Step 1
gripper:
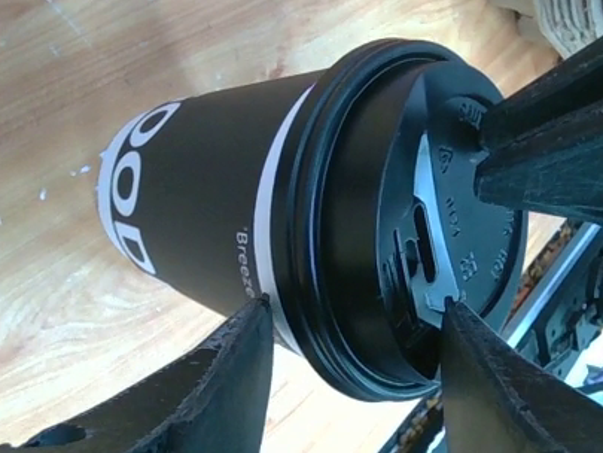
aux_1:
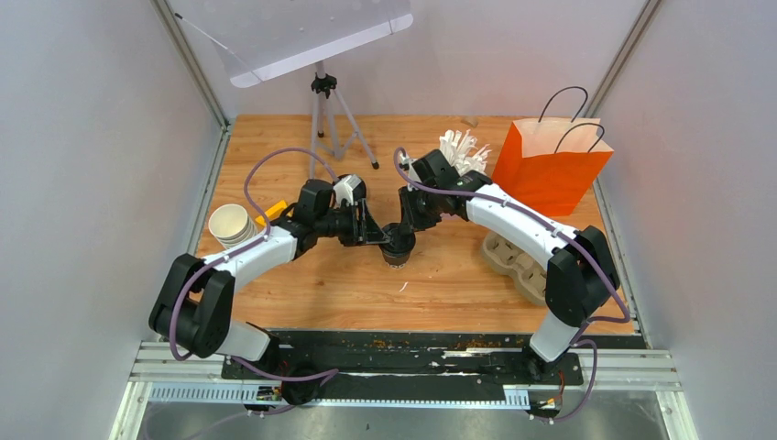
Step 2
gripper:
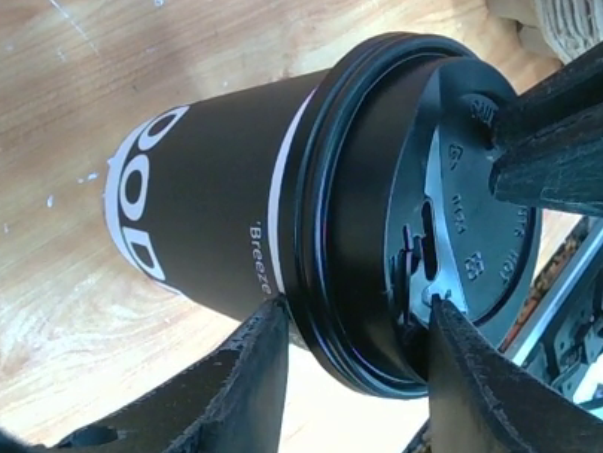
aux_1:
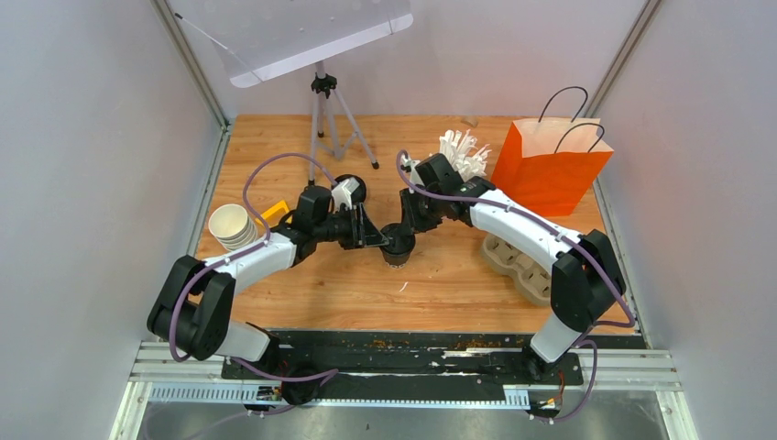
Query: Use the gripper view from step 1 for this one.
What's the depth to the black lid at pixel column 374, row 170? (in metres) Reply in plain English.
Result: Seen from the camera, the black lid at pixel column 374, row 170 lies at a depth of 0.130 m.
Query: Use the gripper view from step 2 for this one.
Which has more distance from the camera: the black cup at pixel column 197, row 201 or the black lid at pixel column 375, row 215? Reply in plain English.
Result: Checking the black lid at pixel column 375, row 215 against the black cup at pixel column 197, row 201, the farther from the camera turns out to be the black cup.
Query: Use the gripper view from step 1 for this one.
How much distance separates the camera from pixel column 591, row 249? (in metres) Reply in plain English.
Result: Looking through the camera, pixel column 591, row 249 is about 0.503 m away.
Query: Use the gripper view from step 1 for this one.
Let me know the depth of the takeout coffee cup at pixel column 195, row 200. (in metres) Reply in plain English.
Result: The takeout coffee cup at pixel column 195, row 200 is at a depth of 0.166 m.
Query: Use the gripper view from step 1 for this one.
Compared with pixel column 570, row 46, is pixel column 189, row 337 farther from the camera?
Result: No.
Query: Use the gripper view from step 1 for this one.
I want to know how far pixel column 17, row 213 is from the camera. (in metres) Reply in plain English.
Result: From the lens, pixel column 17, row 213 is about 0.202 m away.
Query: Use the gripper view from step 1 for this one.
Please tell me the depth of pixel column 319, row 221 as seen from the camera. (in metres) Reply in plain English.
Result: Relative to the camera, pixel column 319, row 221 sits at a depth of 0.133 m.
